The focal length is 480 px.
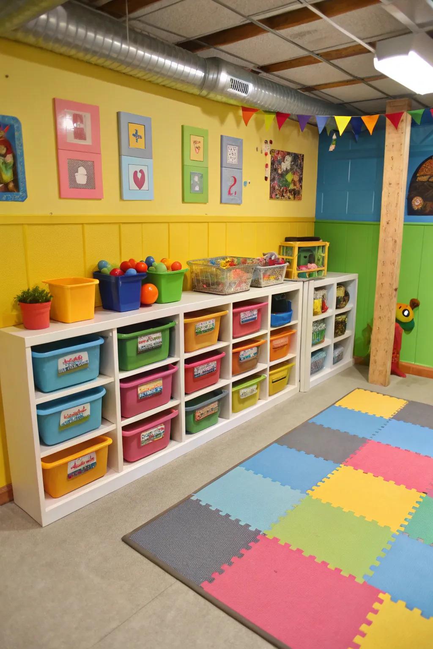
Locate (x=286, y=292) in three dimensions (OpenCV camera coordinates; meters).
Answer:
(0.60, -0.27, 4.13)

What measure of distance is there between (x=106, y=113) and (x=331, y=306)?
263cm

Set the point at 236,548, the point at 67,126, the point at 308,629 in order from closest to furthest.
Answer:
the point at 308,629, the point at 236,548, the point at 67,126

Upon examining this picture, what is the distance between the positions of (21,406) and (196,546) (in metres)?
1.08

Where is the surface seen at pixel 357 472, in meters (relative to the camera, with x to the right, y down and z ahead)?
(0.85, 0.89, 2.92)

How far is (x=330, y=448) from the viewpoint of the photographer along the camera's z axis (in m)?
3.22

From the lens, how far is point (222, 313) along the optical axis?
329 cm

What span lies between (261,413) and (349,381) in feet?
3.82

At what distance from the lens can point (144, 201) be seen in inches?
127

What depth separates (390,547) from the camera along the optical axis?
229 cm

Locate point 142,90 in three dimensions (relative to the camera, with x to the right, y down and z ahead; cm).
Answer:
(-47, -149, 308)

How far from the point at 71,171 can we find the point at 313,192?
3.01 meters

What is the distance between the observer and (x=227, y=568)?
213cm

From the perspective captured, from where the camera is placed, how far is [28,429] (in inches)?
92.9

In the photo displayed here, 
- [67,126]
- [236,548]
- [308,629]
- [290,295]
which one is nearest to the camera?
[308,629]

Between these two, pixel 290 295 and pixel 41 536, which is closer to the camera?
pixel 41 536

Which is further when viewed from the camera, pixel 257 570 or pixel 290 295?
pixel 290 295

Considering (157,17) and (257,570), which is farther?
(157,17)

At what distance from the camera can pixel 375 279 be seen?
4820 millimetres

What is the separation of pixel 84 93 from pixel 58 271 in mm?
1030

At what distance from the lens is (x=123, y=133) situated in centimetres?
299

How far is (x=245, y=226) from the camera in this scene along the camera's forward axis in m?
4.16

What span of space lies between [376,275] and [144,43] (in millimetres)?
3029
